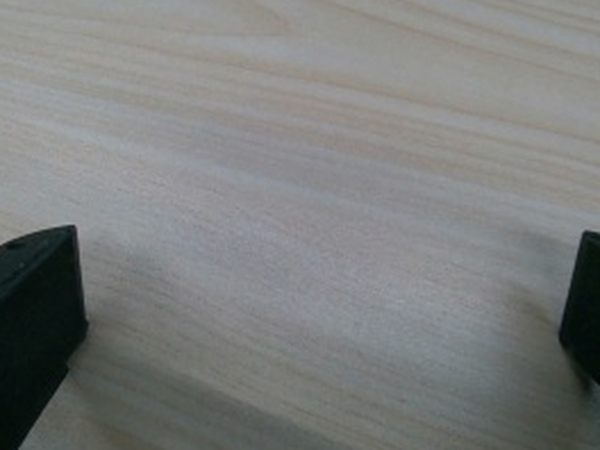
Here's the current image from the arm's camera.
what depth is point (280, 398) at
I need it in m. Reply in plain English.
0.095 m.
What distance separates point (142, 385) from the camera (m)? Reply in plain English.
0.095 m, roughly.
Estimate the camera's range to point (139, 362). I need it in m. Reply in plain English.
The camera is 0.096 m from point (139, 362).
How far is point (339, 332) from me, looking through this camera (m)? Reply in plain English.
I'd estimate 0.101 m.
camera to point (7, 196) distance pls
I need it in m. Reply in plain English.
Estimated at 0.108 m.
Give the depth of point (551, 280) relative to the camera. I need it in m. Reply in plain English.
0.108 m.
